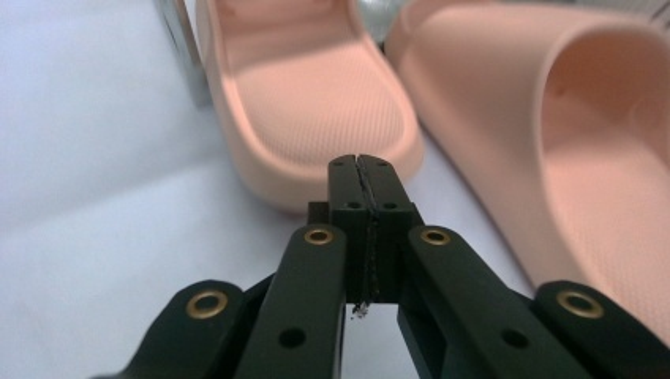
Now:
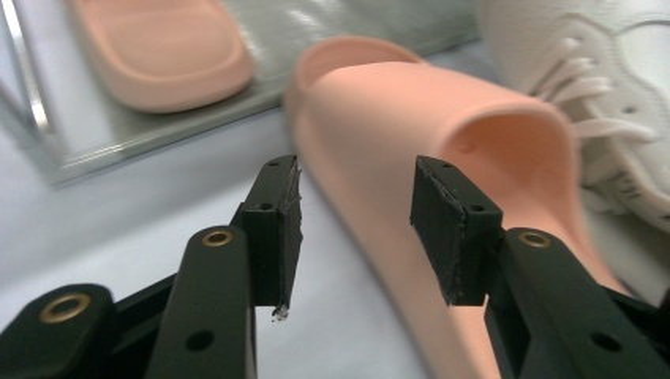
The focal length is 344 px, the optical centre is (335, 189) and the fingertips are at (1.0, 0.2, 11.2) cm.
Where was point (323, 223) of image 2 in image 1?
[436, 170]
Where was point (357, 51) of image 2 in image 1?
[457, 4]
